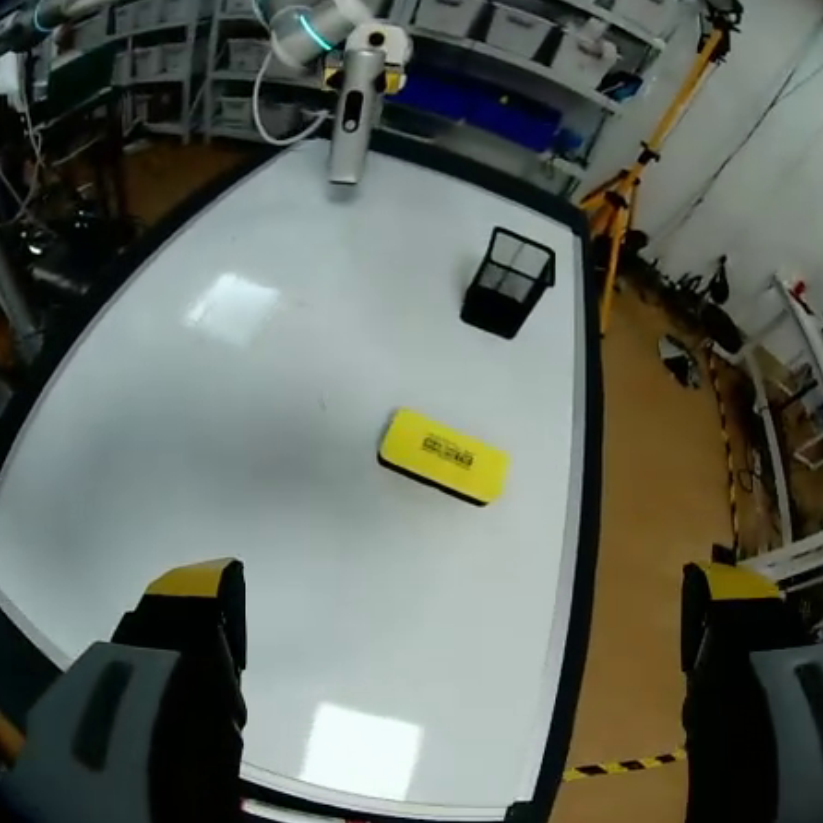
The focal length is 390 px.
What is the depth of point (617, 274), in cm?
226.5
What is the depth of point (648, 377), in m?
1.824
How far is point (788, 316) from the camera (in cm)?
177.0
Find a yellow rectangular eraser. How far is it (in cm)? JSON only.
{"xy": [423, 451], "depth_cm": 32.8}
